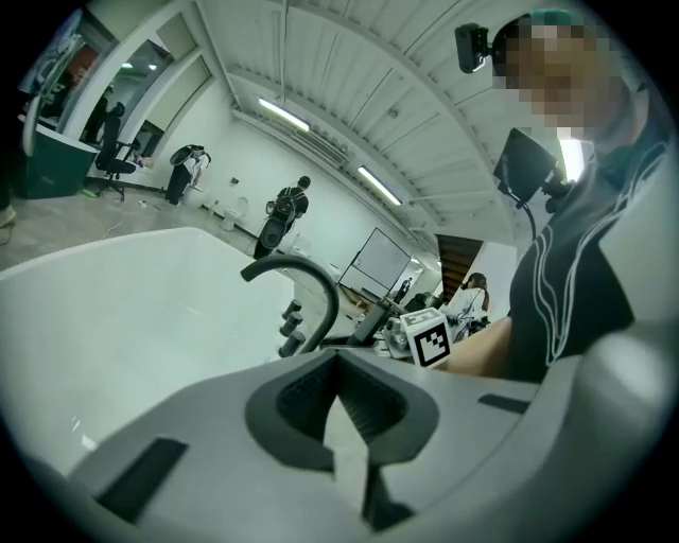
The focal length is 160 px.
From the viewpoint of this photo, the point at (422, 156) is 1.84 m away.
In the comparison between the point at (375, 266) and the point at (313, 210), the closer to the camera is the point at (375, 266).
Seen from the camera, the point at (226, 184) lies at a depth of 2.98 m.
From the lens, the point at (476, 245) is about 2.55 m away.
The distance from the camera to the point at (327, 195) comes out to 3.67 m.
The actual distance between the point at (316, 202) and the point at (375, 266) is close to 2.11 m.
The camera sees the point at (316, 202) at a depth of 3.66 m.
